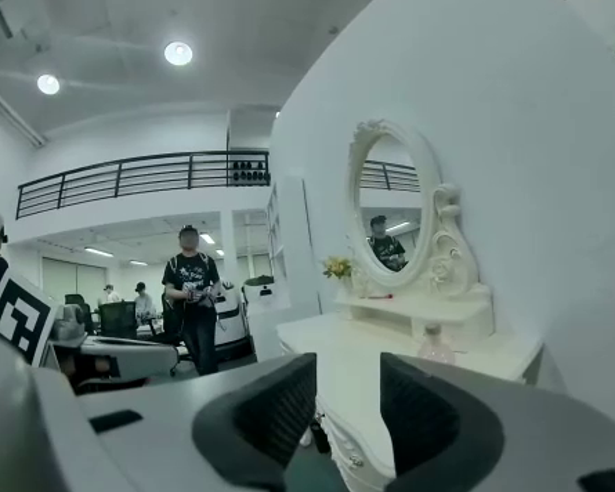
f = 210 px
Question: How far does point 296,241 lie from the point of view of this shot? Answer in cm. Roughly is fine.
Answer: 175 centimetres.

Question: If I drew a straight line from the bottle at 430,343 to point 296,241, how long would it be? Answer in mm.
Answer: 1490 millimetres.

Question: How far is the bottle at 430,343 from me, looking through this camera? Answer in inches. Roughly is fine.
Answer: 12 inches.

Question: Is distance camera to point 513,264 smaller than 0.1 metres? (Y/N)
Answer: N.

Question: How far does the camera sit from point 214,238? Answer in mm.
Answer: 4570 millimetres.

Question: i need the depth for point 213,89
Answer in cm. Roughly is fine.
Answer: 353 centimetres.

